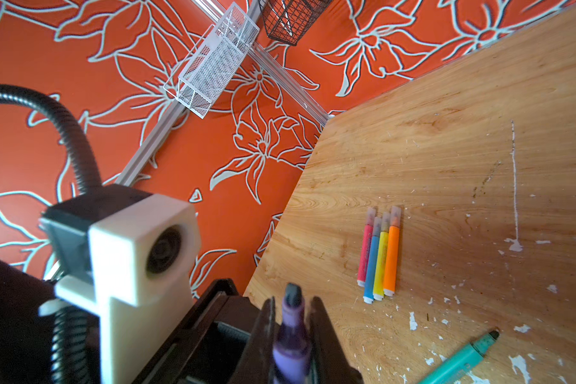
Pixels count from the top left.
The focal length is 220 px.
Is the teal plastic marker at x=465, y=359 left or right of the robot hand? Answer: right
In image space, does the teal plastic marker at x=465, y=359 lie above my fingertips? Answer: no
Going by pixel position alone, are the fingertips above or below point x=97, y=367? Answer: above
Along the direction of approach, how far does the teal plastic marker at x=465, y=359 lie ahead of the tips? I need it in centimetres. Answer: roughly 5.4 centimetres
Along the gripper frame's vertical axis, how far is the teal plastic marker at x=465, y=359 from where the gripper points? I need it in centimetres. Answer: down by 15.1 centimetres
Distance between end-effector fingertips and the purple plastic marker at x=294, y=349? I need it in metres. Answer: roughly 0.030 metres
